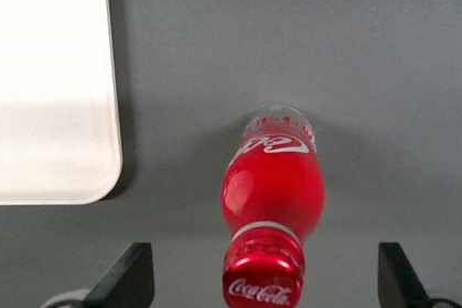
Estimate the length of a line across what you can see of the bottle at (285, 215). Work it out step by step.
True size ~ 4.3 cm
Endpoints: (223, 215), (320, 215)
Size in pixels = 320 - 223 = 97 px
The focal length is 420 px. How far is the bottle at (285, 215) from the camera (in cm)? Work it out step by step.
Depth = focal length * true size / size in pixels = 420 * 4.3 / 97 = 18.6 cm
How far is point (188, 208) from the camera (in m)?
0.324
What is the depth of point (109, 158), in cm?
31.4
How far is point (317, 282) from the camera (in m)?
0.337
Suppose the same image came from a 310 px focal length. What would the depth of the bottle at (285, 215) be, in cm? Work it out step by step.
Depth = focal length * true size / size in pixels = 310 * 4.3 / 97 = 13.7 cm
